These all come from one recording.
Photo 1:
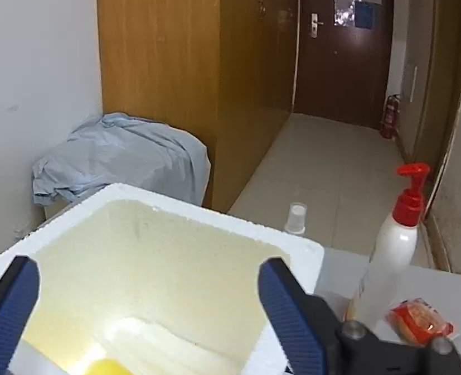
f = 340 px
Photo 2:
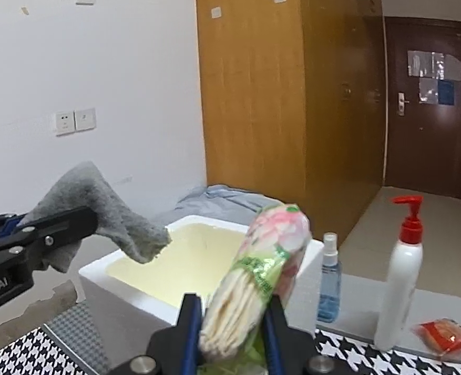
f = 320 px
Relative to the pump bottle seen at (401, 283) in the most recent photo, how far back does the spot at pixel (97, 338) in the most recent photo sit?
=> 8.3 centimeters.
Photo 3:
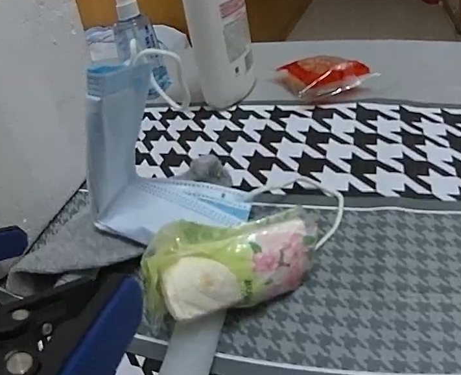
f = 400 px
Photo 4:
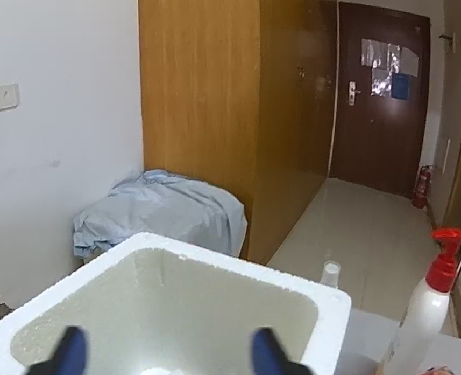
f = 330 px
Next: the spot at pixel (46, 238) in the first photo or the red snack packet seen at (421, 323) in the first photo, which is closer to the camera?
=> The spot at pixel (46, 238) in the first photo.
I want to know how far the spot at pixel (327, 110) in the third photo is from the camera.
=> 32.1 centimeters.
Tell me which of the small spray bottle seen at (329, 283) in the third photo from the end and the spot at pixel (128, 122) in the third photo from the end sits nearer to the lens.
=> The small spray bottle seen at (329, 283) in the third photo from the end.
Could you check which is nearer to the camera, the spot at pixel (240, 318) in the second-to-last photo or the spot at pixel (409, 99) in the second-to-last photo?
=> The spot at pixel (240, 318) in the second-to-last photo.
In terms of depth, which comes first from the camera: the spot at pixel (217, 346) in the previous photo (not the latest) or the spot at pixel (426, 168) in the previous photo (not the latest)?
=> The spot at pixel (217, 346) in the previous photo (not the latest).
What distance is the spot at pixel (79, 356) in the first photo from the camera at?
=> 25.9 centimeters.
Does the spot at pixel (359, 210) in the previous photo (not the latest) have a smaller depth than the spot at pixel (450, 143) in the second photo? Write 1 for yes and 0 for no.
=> 1
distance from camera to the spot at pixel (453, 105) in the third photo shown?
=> 29.4 centimeters.
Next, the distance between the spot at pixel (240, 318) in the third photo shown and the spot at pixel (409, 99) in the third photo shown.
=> 24.0 centimeters.
